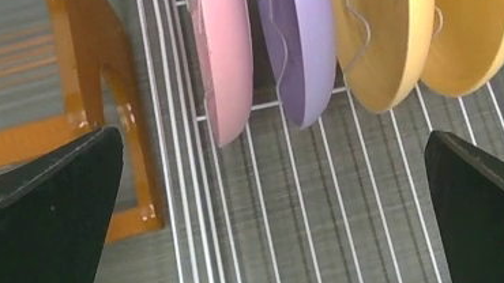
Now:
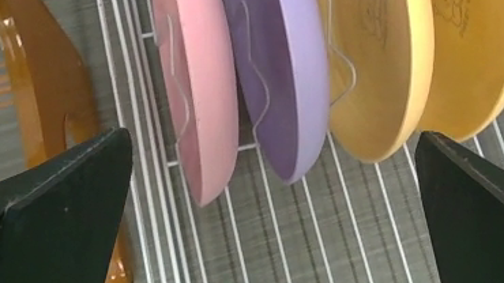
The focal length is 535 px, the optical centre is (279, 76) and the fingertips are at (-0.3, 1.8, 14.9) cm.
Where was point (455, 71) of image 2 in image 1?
[466, 26]
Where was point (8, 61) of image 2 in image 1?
[49, 2]
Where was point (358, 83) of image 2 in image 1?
[373, 41]
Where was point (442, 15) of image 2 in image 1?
out of view
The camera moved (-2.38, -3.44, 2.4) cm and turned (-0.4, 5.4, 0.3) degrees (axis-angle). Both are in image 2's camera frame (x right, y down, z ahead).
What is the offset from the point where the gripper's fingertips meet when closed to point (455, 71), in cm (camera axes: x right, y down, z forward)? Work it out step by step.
In image 1: (466, 26)
Lens distortion: small
Corrected for the turn = (466, 26) rotated by (0.4, -5.4, -0.3) degrees = (411, 23)
Parallax in y = 23 - 71 = -48 px
Pixels from centre = 23 - 76 = -53 px
Depth = (focal length * move down - pixels from centre * move ahead) / parallax = (535 * (-3.44) - (-53) * 2.4) / (-48) = (-1840.4 - (-127.2)) / (-48) = -1713.2 / (-48) = 35.7 cm
Right of the camera = (x - centre x) * depth / focal length = (455 - 279) * 35.7 / 535 = 11.7 cm
Down from the camera = (y - centre y) * depth / focal length = (71 - 76) * 35.7 / 535 = -0.3 cm
From the fingertips = (right, down, depth) - fingertips = (11.7, -0.3, 35.7) - (-0.3, 1.8, 14.9) = (12.0, -2.1, 20.8) cm
If I closed now, would that point be between the fingertips? no
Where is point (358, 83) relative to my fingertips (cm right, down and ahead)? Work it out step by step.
In image 1: (373, 41)
Lens distortion: small
Corrected for the turn = (373, 41) rotated by (0.4, -5.4, -0.3) degrees = (322, 37)
Parallax in y = 37 - 83 = -46 px
Pixels from centre = 37 - 76 = -39 px
Depth = (focal length * move down - pixels from centre * move ahead) / parallax = (535 * (-3.44) - (-39) * 2.4) / (-46) = (-1840.4 - (-93.6)) / (-46) = -1746.8 / (-46) = 38.0 cm
Right of the camera = (x - centre x) * depth / focal length = (358 - 279) * 38.0 / 535 = 5.6 cm
Down from the camera = (y - centre y) * depth / focal length = (83 - 76) * 38.0 / 535 = 0.5 cm
From the fingertips = (right, down, depth) - fingertips = (5.6, 0.5, 38.0) - (-0.3, 1.8, 14.9) = (5.9, -1.3, 23.1) cm
If I closed now, would that point be between the fingertips? no
